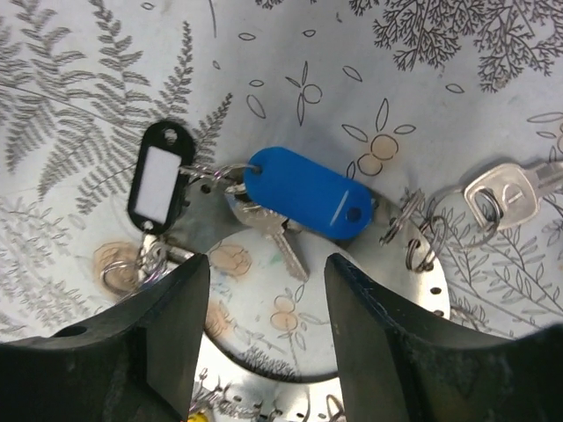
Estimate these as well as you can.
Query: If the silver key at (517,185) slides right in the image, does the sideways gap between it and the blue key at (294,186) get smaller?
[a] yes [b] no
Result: b
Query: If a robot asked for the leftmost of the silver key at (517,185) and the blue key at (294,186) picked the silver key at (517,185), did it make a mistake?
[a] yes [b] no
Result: a
